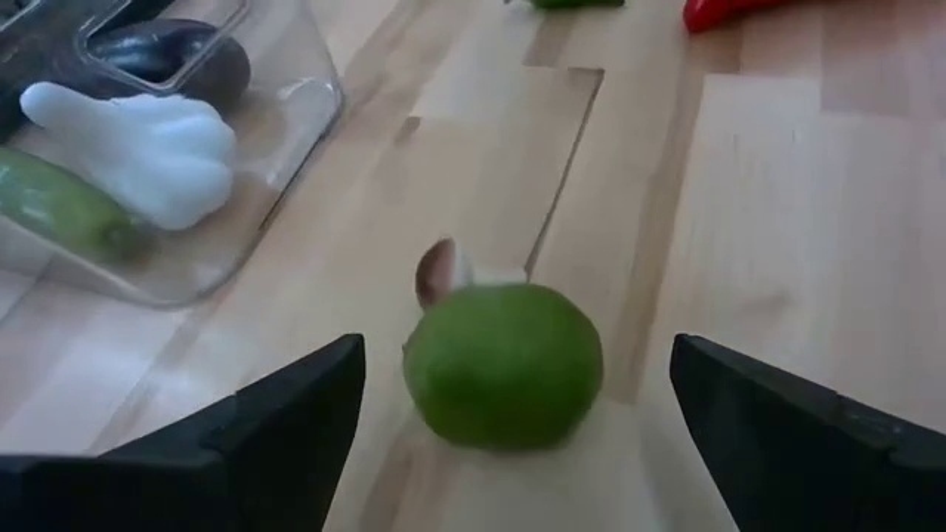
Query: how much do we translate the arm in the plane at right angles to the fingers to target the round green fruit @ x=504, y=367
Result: That's 0.1 inches to the left and 0.2 inches down.
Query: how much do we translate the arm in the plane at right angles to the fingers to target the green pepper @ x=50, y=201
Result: That's 7.2 inches to the left and 0.6 inches up.
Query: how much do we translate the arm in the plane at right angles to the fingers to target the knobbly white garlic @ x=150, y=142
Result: That's 5.6 inches to the left and 1.5 inches up.
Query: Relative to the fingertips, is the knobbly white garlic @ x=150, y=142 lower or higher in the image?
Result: In the image, the knobbly white garlic @ x=150, y=142 appears higher than the fingertips.
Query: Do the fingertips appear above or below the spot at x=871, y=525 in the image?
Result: In the image, the fingertips are above the spot at x=871, y=525.
